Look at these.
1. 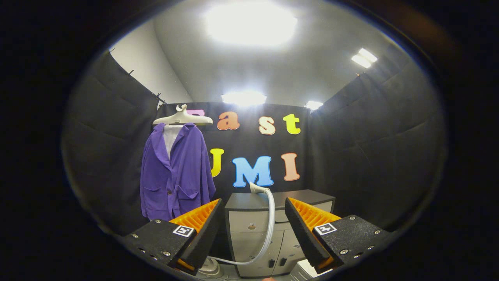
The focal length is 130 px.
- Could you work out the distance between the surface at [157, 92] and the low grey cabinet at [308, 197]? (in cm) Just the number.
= 258.0
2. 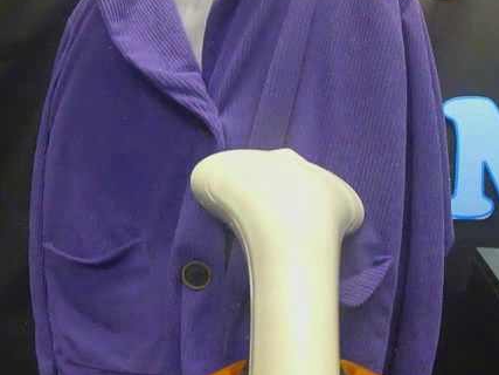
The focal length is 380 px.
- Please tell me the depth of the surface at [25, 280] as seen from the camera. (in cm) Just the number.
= 77.2
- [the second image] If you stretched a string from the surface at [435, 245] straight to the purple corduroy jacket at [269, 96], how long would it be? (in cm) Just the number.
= 16.8
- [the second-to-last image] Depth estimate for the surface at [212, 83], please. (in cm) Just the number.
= 271.3
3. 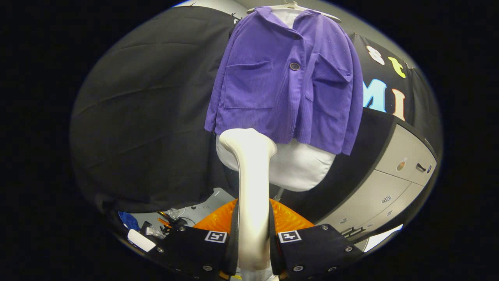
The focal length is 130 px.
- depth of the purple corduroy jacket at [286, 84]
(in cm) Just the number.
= 22.5
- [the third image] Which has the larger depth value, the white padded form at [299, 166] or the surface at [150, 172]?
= surface at [150, 172]
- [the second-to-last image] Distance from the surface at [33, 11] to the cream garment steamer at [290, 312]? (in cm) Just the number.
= 104.2
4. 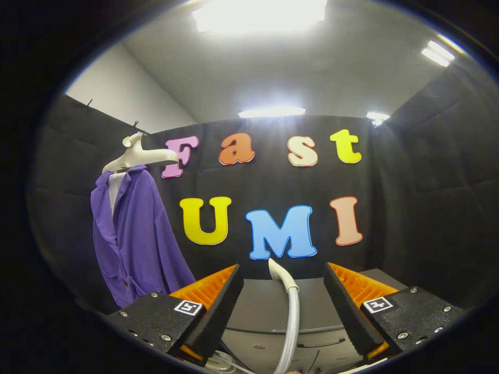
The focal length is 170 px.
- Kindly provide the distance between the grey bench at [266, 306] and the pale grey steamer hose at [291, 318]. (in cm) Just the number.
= 11.8
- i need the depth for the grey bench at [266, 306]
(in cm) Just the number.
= 33.8
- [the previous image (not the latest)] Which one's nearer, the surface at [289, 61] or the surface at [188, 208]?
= surface at [289, 61]
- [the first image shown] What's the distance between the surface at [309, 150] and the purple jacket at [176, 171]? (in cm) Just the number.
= 109.3
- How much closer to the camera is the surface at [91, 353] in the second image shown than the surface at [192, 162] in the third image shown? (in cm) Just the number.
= 64.2
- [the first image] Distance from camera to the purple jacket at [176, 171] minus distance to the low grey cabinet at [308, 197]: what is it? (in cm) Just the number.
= -8.6
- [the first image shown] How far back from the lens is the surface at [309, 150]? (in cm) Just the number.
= 113.3
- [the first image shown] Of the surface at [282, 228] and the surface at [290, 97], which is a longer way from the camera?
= surface at [290, 97]
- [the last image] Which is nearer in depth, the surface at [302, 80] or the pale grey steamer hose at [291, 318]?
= pale grey steamer hose at [291, 318]
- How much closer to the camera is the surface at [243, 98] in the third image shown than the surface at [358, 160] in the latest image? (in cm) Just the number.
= 51.9
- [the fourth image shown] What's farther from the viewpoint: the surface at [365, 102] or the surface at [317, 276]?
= surface at [365, 102]
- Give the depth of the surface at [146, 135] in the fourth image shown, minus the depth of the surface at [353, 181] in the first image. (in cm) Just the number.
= 57.7
